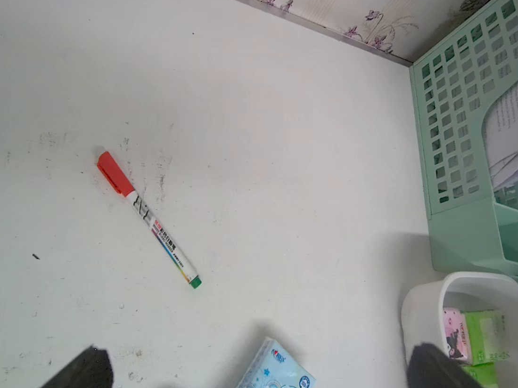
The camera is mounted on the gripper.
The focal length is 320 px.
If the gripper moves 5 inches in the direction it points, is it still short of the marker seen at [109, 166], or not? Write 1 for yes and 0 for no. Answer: 1
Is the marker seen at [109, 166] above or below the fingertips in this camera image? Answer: Above.
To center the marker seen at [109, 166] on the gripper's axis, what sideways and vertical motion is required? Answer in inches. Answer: Left 5.5 inches / down 1.2 inches.
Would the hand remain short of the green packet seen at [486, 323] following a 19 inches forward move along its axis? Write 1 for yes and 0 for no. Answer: 0
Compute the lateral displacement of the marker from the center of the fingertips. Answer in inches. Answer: Left 5.5 inches.
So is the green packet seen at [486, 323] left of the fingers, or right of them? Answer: Right.
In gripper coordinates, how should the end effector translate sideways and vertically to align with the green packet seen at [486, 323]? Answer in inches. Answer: Right 10.5 inches / down 8.8 inches.
